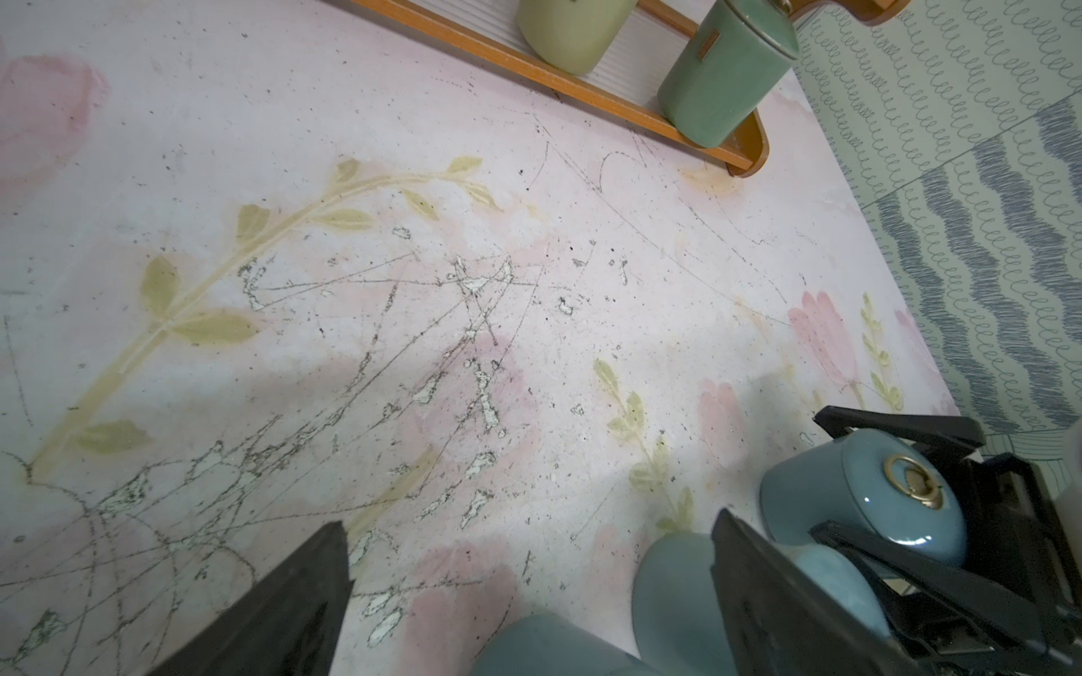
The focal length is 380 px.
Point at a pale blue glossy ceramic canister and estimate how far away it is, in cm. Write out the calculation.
Position in the image: (862, 482)
Endpoints: (861, 528), (874, 429)
Apparent size = √((874 − 861)² + (528 − 429)²) = 100 px
Real size ≈ 5.8 cm
Distance from the camera = focal length × real size / apparent size = 380 × 5.8 / 100 = 22.0 cm
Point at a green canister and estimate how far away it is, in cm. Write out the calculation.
Position in the image: (741, 50)
Endpoints: (696, 32), (765, 95)
Apparent size = √((765 − 696)² + (95 − 32)²) = 93 px
Real size ≈ 7.5 cm
Distance from the camera = focal length × real size / apparent size = 380 × 7.5 / 93 = 30.6 cm
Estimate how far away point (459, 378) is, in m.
0.209
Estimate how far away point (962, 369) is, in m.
0.550
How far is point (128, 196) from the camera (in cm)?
16.7
